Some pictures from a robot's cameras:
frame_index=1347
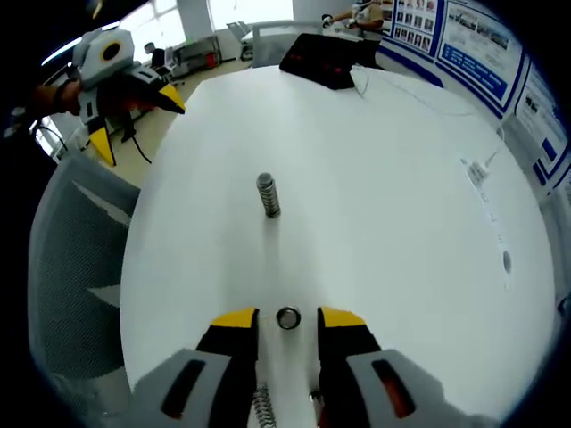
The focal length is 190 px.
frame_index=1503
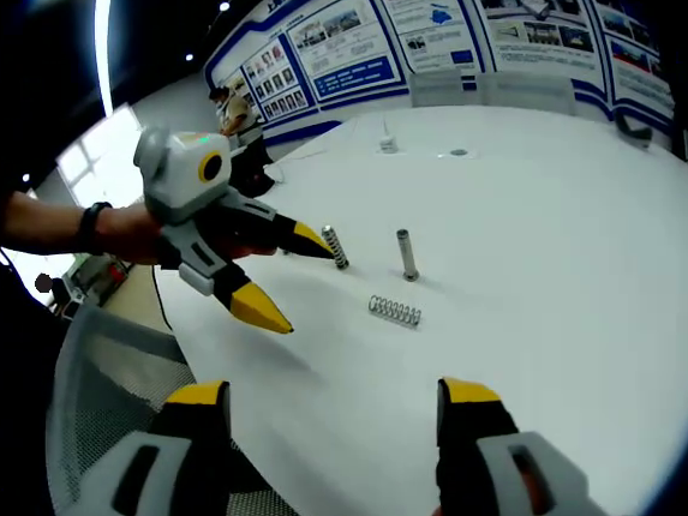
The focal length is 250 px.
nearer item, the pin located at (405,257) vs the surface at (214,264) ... the surface at (214,264)
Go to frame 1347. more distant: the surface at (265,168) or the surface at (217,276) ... the surface at (265,168)
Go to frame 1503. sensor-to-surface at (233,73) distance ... 291.9cm
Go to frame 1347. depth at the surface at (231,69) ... 245.6cm
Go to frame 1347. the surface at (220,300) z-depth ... 16.0cm
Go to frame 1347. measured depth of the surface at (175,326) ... 14.6cm
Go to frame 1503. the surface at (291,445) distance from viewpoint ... 15.9cm
